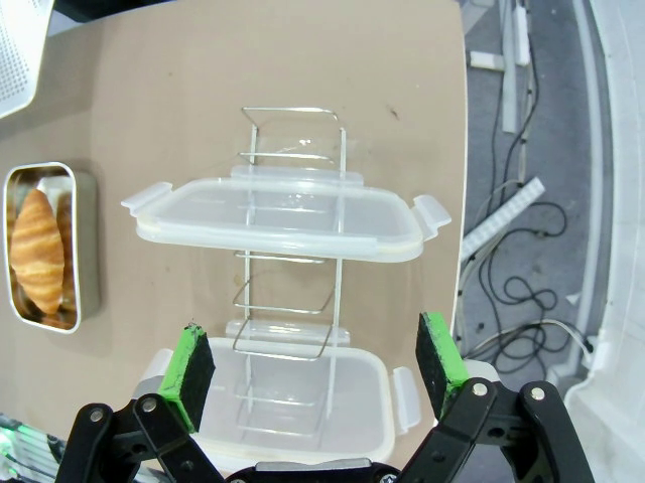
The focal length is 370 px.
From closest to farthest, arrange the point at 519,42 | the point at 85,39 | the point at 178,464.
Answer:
1. the point at 178,464
2. the point at 85,39
3. the point at 519,42

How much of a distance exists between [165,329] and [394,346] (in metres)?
0.25

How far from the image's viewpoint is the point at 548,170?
1.32 meters

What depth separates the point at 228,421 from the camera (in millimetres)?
382

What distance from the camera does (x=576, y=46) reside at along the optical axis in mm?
1233

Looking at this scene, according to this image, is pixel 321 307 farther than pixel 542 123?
No

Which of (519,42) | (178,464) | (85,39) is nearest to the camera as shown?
(178,464)

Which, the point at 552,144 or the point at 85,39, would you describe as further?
the point at 552,144

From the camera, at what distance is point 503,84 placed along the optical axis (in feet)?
4.22

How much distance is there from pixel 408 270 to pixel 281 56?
259mm

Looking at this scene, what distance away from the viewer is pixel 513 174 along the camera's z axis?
4.379ft

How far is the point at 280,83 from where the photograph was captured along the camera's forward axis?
348 millimetres

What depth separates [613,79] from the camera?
112.9 centimetres

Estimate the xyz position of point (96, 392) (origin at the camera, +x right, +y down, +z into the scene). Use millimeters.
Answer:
(-303, 192, 387)

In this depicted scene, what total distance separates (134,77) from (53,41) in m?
0.18

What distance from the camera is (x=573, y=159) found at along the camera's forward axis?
130.7 centimetres

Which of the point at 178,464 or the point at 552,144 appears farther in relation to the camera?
the point at 552,144

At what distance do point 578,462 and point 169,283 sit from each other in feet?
1.26

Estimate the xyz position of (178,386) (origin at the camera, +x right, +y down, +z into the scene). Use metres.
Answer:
(-0.042, 0.040, 0.093)

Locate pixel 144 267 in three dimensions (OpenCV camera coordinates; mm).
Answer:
(-200, 22, 368)

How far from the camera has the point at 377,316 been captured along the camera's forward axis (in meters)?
0.37

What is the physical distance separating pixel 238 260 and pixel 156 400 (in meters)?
0.29

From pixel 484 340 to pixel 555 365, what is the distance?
1.344 ft
